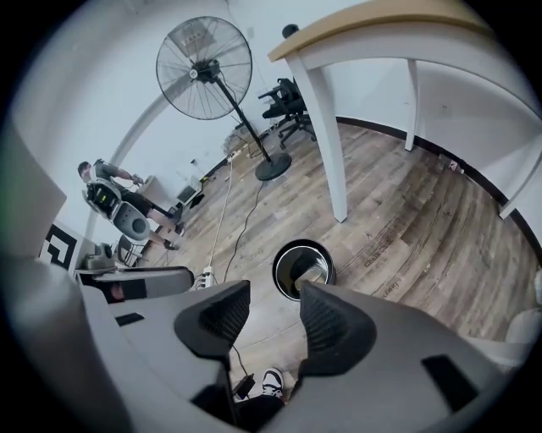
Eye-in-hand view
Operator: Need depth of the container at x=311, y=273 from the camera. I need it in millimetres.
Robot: 606
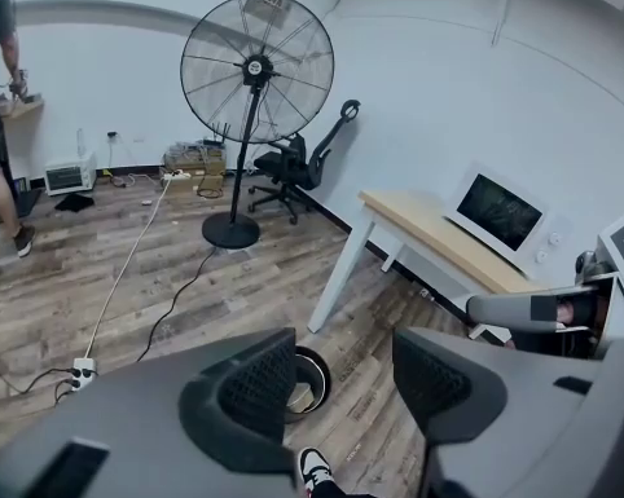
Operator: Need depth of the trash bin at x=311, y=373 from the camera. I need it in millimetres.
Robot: 677
